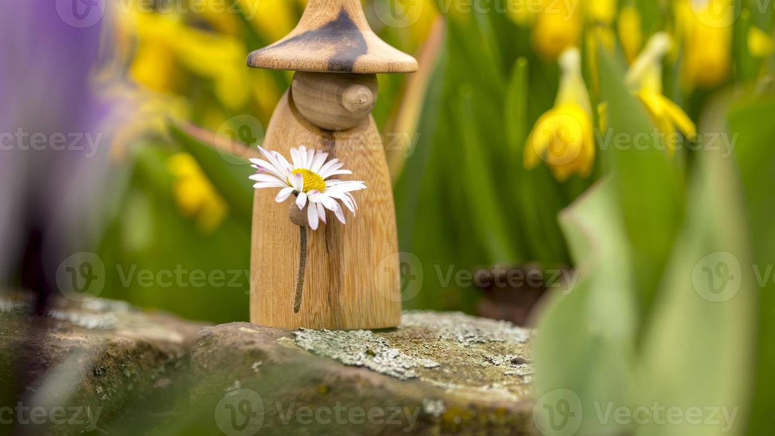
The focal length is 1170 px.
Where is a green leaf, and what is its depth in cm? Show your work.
Pixel: (641, 182)
Endpoints: (601, 55), (650, 300)
Size in pixels = √((650 − 601)² + (300 − 55)²) = 250 px
Real size ≈ 5.8 cm
Distance = focal length × real size / size in pixels = 1170 × 5.8 / 250 = 27.1 cm
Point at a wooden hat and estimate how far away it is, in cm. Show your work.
Pixel: (333, 39)
Endpoints: (251, 53), (415, 60)
Size in pixels = √((415 − 251)² + (60 − 53)²) = 164 px
Real size ≈ 4.0 cm
Distance = focal length × real size / size in pixels = 1170 × 4.0 / 164 = 28.5 cm
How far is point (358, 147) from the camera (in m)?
0.296
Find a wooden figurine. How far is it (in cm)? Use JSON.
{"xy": [348, 138], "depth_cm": 29.6}
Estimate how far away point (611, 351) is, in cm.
23.5
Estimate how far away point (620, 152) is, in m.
0.273
